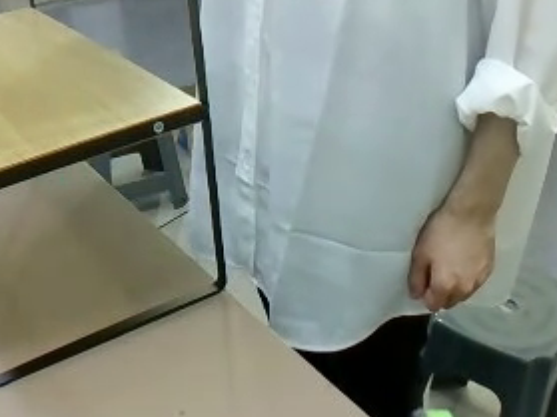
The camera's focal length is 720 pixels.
the depth at the surface at <484, 114>? Roughly is fine. Answer: 0.61 m
Which has the larger depth value, the surface at <82, 102> or the surface at <400, 130>? Answer: the surface at <400, 130>
Which sits in front relative to the camera, the surface at <488, 216> or the surface at <246, 126>? Answer: the surface at <488, 216>
Camera-to-surface at <318, 116> range? Roughly is fine. Answer: 0.66 m
What's the z-distance of the surface at <326, 64> from the camera? Roughly is fine. Answer: 0.63 m
